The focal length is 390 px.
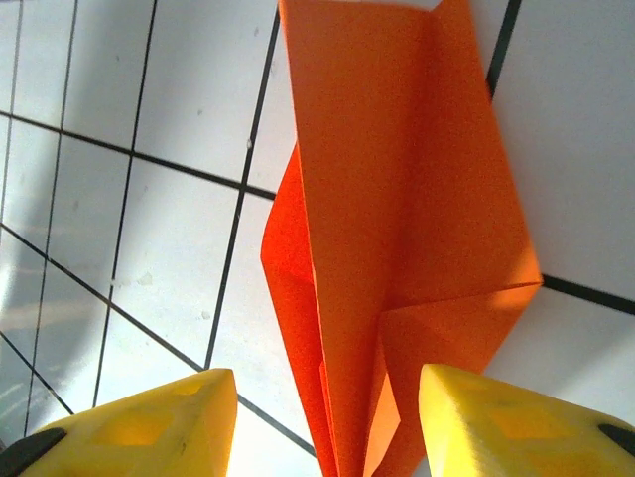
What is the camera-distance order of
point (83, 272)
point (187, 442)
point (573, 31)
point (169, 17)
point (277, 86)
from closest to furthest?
point (187, 442) < point (573, 31) < point (277, 86) < point (169, 17) < point (83, 272)

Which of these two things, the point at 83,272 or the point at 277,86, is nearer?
the point at 277,86

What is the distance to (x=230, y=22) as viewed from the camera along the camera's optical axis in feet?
0.63

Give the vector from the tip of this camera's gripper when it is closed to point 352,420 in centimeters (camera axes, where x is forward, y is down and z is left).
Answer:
(3.2, 2.3, -0.9)

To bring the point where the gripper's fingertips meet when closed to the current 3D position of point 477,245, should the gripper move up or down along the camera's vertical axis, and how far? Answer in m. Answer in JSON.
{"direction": "up", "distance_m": 0.033}

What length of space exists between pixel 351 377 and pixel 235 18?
0.17 metres

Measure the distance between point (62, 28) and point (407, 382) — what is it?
345 millimetres

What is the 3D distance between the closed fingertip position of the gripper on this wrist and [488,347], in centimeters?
5.8

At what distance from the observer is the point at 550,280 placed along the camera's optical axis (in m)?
0.12

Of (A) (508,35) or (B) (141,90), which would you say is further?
(B) (141,90)

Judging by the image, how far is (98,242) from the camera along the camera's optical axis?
0.875ft

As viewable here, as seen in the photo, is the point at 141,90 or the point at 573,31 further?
the point at 141,90

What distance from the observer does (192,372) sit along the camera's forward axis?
21.3 centimetres

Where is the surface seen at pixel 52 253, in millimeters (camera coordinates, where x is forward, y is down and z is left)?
(307, 9, 210)

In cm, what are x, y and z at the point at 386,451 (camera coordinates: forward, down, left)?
(12.5, 6.7, -2.2)

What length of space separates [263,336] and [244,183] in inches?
2.88

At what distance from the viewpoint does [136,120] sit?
23.9cm

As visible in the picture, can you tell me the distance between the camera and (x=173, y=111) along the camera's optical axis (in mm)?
218

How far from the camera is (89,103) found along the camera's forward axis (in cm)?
27.0

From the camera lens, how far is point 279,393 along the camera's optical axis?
0.587ft

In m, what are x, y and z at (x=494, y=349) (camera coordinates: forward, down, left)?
(0.120, 0.033, -0.055)

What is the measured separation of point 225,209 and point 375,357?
0.355ft

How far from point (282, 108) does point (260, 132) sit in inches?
0.62

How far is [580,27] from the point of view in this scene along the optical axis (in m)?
0.11

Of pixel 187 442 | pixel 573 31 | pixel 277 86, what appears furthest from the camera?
pixel 277 86

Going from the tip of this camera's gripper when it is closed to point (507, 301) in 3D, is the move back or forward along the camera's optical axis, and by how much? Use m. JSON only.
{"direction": "forward", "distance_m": 0.025}
